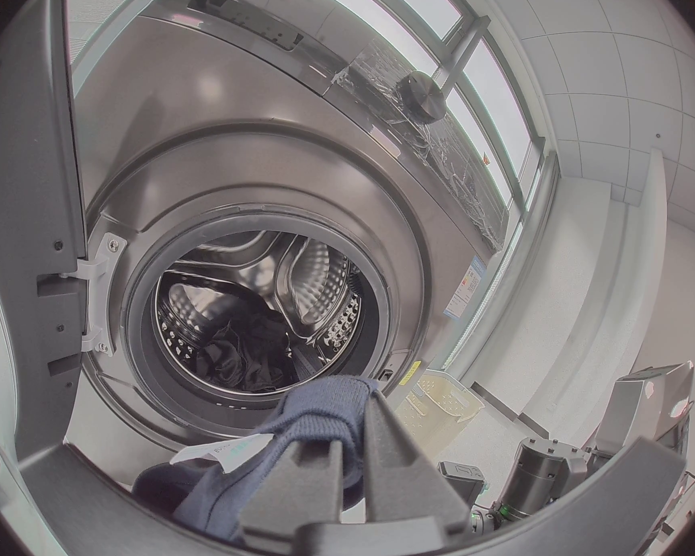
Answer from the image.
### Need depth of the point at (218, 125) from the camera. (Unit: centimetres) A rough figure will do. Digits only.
13

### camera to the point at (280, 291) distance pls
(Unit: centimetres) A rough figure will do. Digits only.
49

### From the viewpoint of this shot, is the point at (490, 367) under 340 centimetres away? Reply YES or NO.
YES.

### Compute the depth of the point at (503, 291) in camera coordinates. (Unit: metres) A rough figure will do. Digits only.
1.75

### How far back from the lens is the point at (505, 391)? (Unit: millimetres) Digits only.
1579

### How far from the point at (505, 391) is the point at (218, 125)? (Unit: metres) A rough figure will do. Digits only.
2.52

